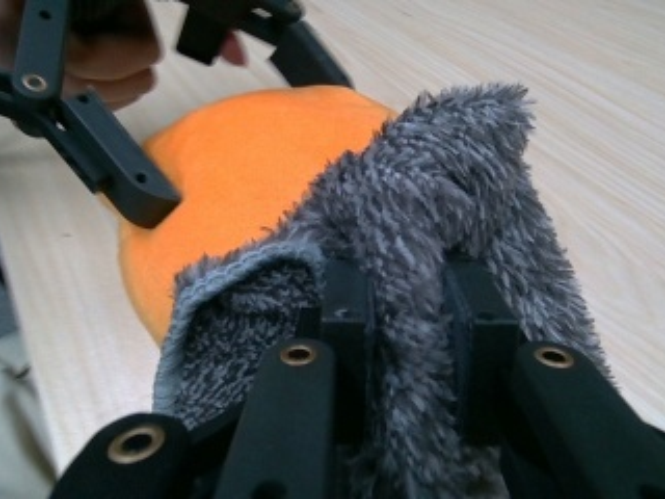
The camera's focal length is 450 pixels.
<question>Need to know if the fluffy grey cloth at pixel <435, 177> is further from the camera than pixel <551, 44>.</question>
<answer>no</answer>
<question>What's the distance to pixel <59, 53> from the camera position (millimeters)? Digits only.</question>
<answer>138</answer>
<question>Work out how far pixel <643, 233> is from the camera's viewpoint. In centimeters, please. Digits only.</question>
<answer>22.4</answer>
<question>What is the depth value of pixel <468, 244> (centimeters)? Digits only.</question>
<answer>9.4</answer>
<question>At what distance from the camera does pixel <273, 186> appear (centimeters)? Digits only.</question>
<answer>14.3</answer>
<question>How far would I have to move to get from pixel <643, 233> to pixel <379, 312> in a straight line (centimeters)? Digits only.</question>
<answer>20.8</answer>
